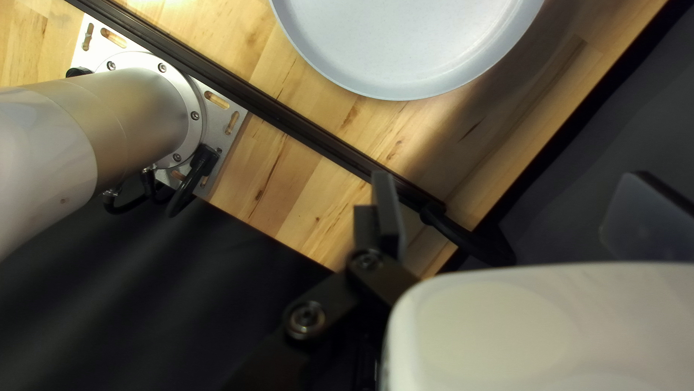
(1) how far away is the spot at pixel (348, 104) from the camera in this shot
Solution: 399 millimeters
(2) how far away is the spot at pixel (294, 319) from the camera in this shot
Solution: 91 millimeters
(3) how far away is the spot at pixel (178, 331) from the camera in this shot
Solution: 403 millimeters
(4) how far away is the spot at pixel (348, 172) from the camera in this shot
Solution: 428 millimeters
